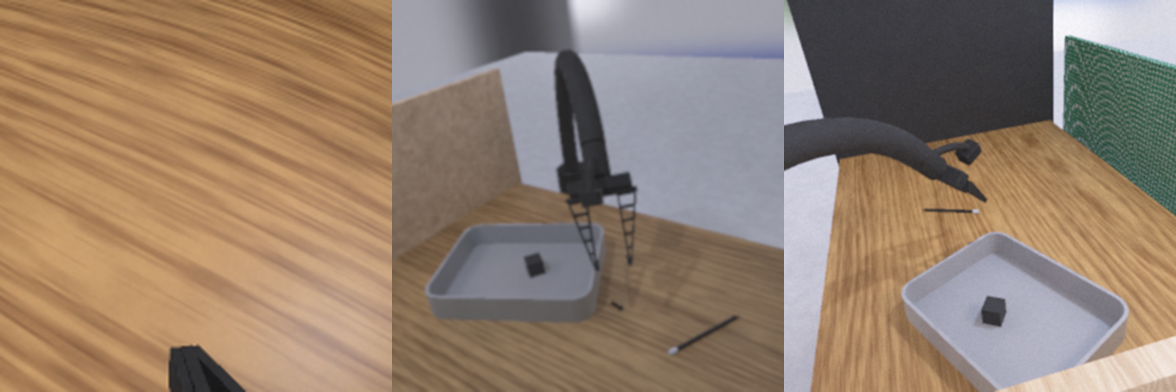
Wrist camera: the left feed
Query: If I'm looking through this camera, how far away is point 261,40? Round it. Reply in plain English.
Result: Seen from the camera, point 261,40 lies at a depth of 31cm.
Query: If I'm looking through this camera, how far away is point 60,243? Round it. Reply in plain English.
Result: Seen from the camera, point 60,243 lies at a depth of 23cm.
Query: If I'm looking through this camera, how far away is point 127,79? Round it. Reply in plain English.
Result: Seen from the camera, point 127,79 lies at a depth of 29cm.
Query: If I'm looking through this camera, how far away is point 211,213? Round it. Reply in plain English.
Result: Seen from the camera, point 211,213 lies at a depth of 25cm.
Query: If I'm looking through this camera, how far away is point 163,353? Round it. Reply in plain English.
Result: Seen from the camera, point 163,353 lies at a depth of 21cm.
